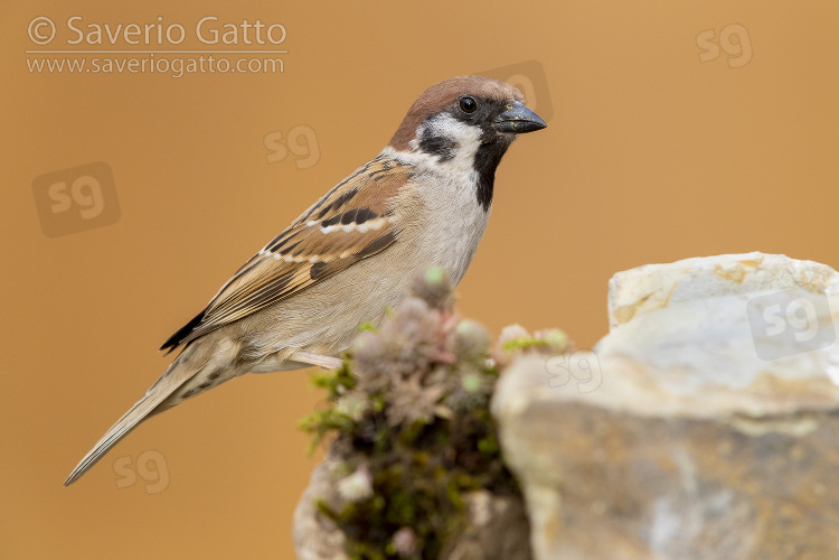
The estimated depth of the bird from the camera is 0.27 meters.
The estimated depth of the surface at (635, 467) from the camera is 0.18 meters.
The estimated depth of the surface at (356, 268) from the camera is 0.27 meters.
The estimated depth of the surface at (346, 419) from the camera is 0.20 meters.
